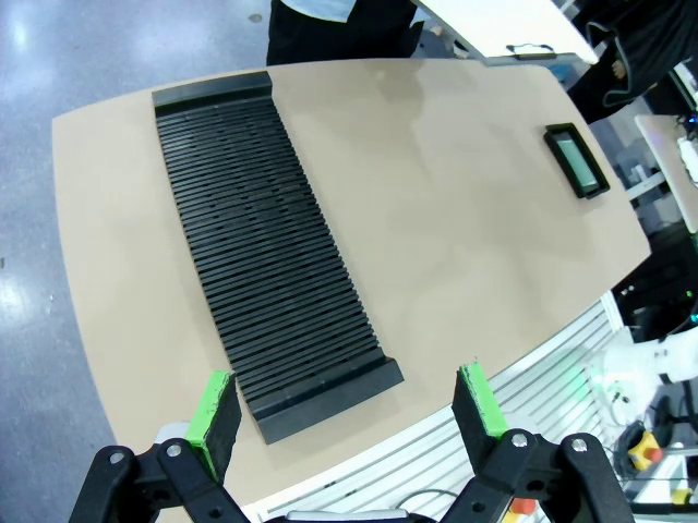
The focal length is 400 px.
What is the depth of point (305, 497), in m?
0.547
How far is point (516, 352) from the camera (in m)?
0.582
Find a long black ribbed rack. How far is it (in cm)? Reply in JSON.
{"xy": [307, 356], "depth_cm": 45.1}
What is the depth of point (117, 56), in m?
1.487
